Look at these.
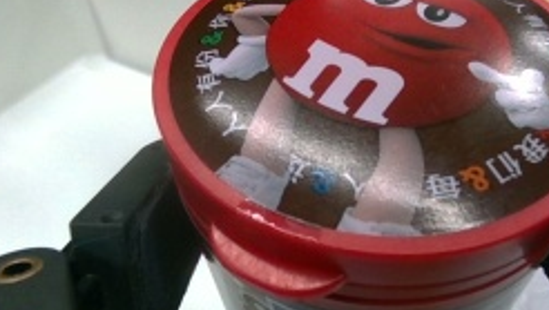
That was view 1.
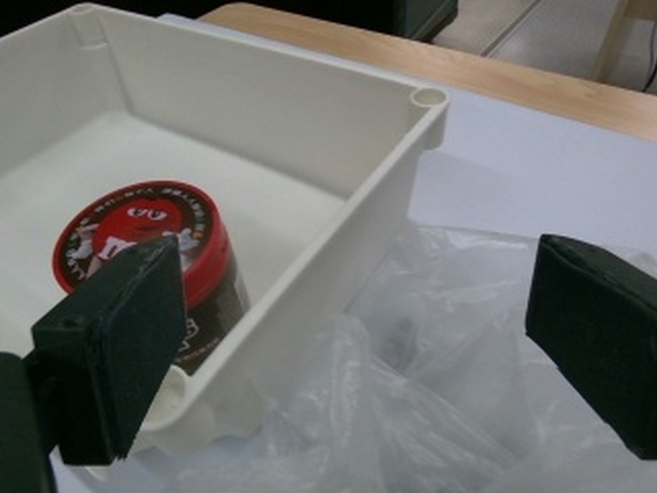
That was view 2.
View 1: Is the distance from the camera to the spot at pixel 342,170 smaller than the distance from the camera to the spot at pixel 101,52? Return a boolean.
true
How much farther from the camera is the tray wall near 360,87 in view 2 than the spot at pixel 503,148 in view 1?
175 mm
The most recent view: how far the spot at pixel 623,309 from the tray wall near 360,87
192 mm
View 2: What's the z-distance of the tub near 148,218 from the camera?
173 mm
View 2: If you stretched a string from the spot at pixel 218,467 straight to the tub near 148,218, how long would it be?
104 mm
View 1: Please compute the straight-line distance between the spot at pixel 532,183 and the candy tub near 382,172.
19 mm
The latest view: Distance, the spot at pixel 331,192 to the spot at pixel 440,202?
69 mm
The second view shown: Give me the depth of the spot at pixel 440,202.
280 mm
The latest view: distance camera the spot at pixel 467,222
267 mm
